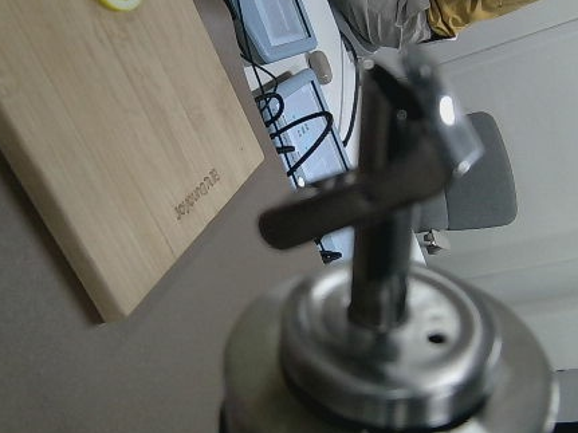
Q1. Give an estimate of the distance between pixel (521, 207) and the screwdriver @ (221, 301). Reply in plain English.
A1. I can't see the screwdriver here.

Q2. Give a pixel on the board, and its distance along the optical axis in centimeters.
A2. (73, 119), 35.4 centimetres

